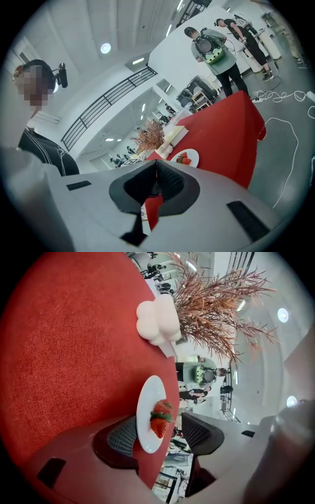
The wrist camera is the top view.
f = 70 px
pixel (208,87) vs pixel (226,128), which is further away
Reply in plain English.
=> Pixel (208,87), I'd say.
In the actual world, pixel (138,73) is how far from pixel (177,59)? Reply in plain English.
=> Around 2.23 meters, point to point.
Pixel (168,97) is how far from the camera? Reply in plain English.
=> Estimated at 3.54 meters.
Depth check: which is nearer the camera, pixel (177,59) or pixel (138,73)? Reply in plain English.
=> Pixel (177,59) sits closer.
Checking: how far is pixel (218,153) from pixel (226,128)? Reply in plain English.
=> My estimate is 0.11 meters.
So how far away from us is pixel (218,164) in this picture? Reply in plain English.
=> Roughly 0.16 meters.
